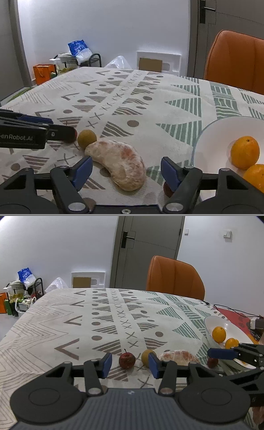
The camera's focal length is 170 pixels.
Would you say the peeled pomelo wedge at (x=119, y=163) lies more than 10 cm from where the camera is? Write 1 for yes and 0 for no.

1

How far into the scene is the spot at (x=161, y=24), counting from the camera? (in cm) Reply in plain English.

Roughly 149.8 cm.

how far past the spot at (x=97, y=152) is the spot at (x=47, y=77), depth-wise
(in cm) Reply in plain English.

That's about 206.2 cm.

Is the spot at (x=169, y=44) at less than 90 cm from the camera? Write 1 for yes and 0 for no.

0

